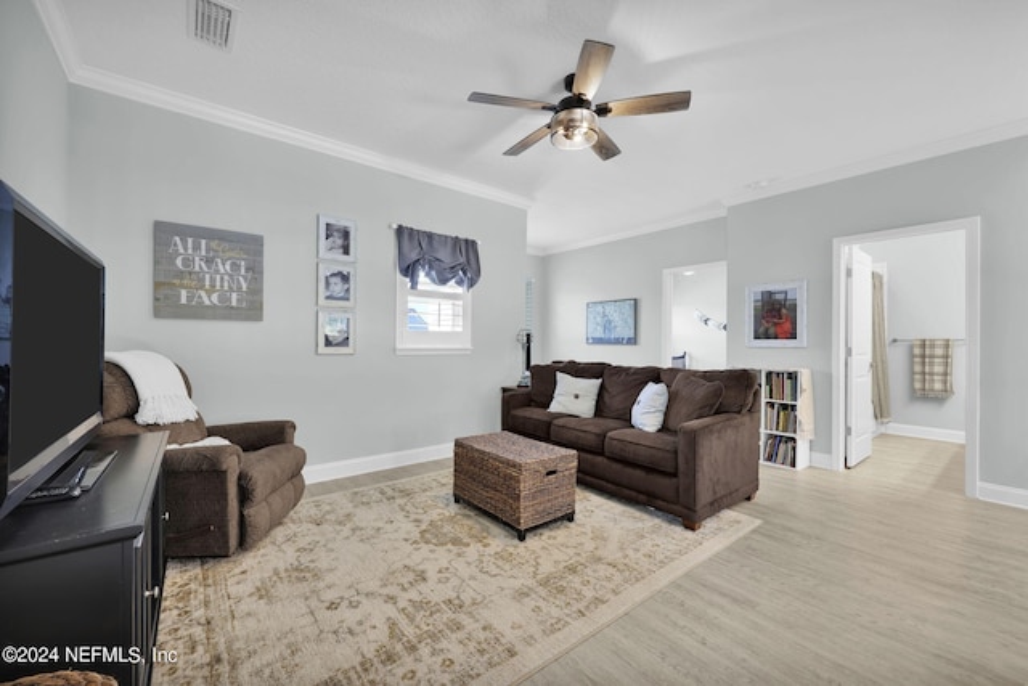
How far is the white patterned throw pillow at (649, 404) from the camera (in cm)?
325.8
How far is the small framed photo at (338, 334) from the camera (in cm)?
360.6
